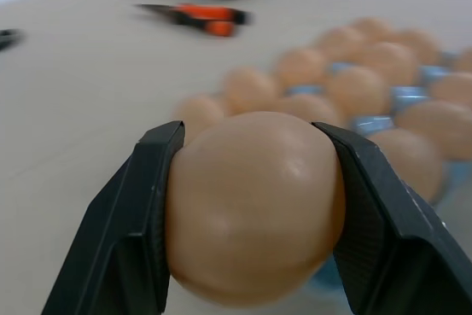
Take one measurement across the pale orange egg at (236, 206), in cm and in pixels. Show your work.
Real size ≈ 3.5 cm
Edge pixels: (168, 200), (332, 216)
Size in the image = √((332 − 168)² + (216 − 200)²) = 165 px
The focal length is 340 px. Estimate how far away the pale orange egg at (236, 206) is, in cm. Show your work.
Distance = focal length × real size / size in the image = 340 × 3.5 / 165 = 7.2 cm
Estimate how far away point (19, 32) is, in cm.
43.7
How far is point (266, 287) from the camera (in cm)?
6.7
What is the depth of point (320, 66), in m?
0.24
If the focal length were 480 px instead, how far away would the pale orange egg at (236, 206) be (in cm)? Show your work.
Distance = focal length × real size / size in the image = 480 × 3.5 / 165 = 10.2 cm
